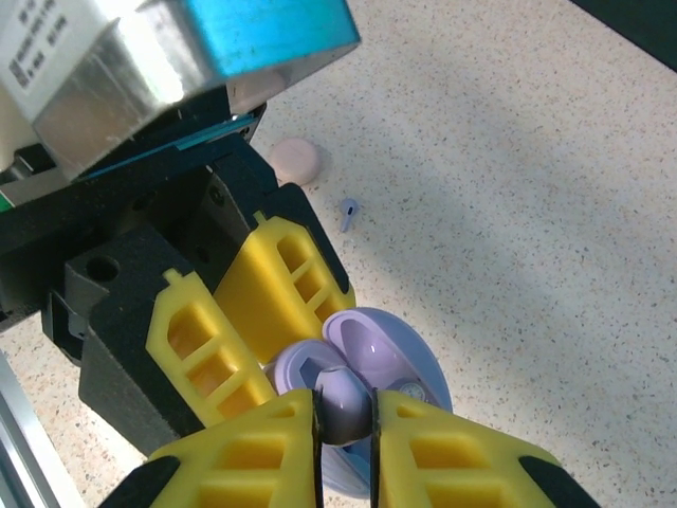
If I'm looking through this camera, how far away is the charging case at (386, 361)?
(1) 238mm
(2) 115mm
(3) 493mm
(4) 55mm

2

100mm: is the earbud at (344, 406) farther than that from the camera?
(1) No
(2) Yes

1

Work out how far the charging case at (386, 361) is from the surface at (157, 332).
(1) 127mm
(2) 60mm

2

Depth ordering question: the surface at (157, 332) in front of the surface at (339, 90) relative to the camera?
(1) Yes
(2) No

1

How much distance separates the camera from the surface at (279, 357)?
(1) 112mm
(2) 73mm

1

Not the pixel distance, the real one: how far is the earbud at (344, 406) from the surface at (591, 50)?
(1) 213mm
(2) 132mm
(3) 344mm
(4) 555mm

4

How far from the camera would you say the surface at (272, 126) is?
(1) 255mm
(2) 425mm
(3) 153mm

2

